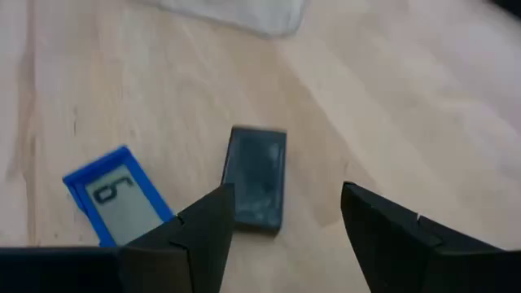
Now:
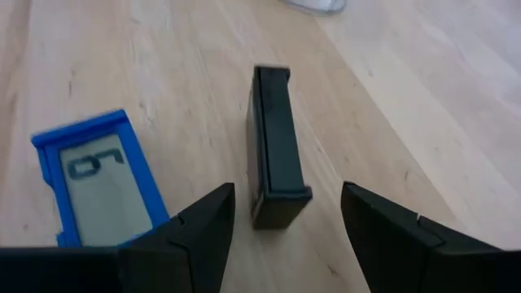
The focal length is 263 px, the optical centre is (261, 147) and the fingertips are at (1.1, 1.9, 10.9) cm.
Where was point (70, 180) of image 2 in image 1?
[98, 205]
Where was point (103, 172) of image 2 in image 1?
[120, 195]
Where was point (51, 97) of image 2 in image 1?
[62, 136]
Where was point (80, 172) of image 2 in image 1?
[103, 198]
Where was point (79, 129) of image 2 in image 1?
[96, 166]
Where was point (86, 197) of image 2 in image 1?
[112, 216]
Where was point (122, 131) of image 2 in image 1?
[128, 162]
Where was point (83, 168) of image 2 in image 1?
[105, 194]
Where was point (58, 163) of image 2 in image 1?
[86, 195]
